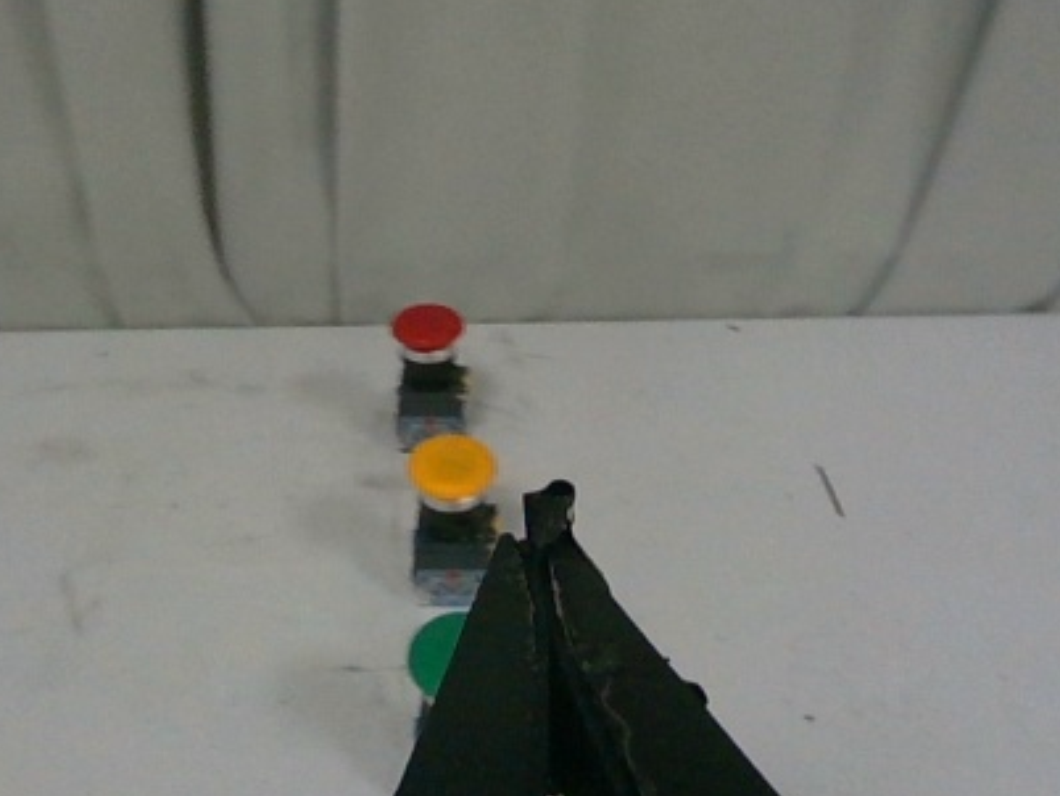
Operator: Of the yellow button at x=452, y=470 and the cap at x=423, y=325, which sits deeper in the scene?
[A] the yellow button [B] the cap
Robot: B
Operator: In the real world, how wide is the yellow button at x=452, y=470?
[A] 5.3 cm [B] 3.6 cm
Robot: B
